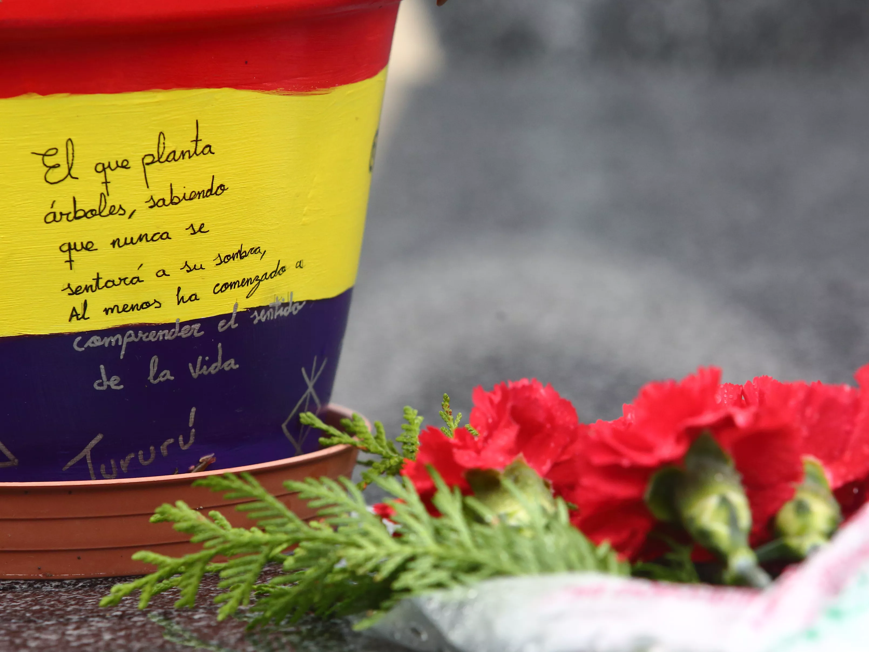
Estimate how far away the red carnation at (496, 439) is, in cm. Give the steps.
Opposite edges: (402, 469), (578, 422)
Real size ≈ 5.6 cm
Size in pixels = √((578 - 402)² + (469 - 422)²) = 182 px
Focal length ≈ 4070 px
Distance from the camera = focal length × real size / size in pixels = 4070 × 5.6 / 182 = 125.2 cm
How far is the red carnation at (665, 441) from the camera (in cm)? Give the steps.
Opposite edges: (573, 463), (801, 463)
Real size ≈ 6.7 cm
Size in pixels = 801 - 573 = 228 px
Distance from the camera = focal length × real size / size in pixels = 4070 × 6.7 / 228 = 119.6 cm
